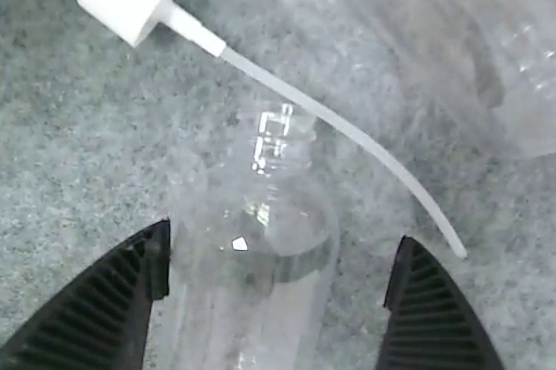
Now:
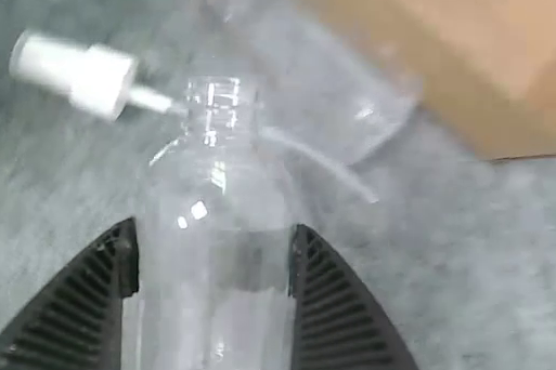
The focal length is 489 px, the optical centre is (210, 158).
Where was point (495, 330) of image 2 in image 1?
out of view
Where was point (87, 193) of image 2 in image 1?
[104, 137]
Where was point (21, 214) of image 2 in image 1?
[15, 157]
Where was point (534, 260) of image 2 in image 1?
out of view
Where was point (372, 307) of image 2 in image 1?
on the gripper
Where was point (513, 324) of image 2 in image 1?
out of view
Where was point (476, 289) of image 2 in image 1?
out of view
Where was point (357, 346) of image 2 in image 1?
on the gripper
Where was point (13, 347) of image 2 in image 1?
on the gripper
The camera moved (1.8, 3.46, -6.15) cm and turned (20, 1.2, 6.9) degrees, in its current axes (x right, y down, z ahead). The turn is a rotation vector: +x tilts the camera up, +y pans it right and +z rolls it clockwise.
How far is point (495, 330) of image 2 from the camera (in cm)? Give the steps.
Same point in image 1: out of view, so can't triangulate
Depth ≈ 21.4 cm
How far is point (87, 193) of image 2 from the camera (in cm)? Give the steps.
Same point in image 1: (104, 137)
Lens distortion: small
With the camera's turn undone = (104, 137) rotated by (-20, -1.2, -6.9) degrees = (96, 327)
Shift in y = 327 - 193 = 134 px
Pixels from centre = 327 - 158 = 169 px
Depth = (focal length * move down - pixels from centre * move ahead) / shift = (489 * 3.46 - 169 * (-6.15)) / 134 = (1691.94 - (-1039.35)) / 134 = 2731.29 / 134 = 20.4 cm
